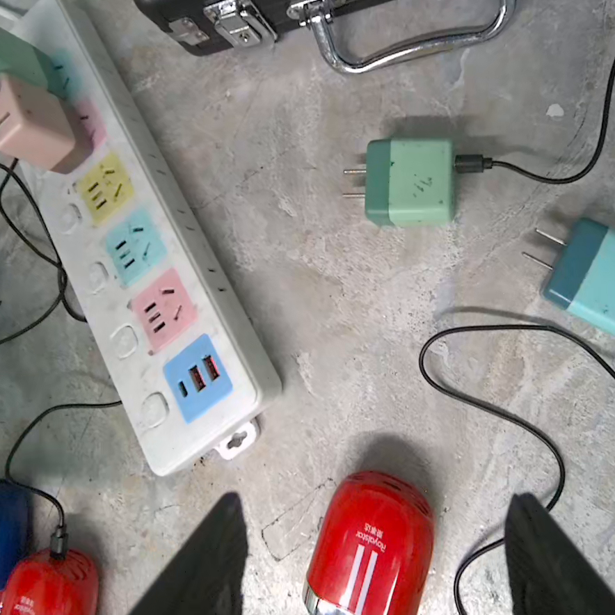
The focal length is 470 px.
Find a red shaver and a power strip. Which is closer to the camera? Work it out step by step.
Red shaver: pixel (377, 533), depth ≈ 22.4 cm
Power strip: pixel (196, 379), depth ≈ 25.9 cm
Depths: 22.4 < 25.9
Closer to the camera: red shaver
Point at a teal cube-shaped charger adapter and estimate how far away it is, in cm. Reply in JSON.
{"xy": [609, 278], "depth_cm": 21.8}
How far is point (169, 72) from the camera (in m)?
0.325
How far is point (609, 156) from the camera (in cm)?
24.9
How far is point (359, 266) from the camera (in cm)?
27.4
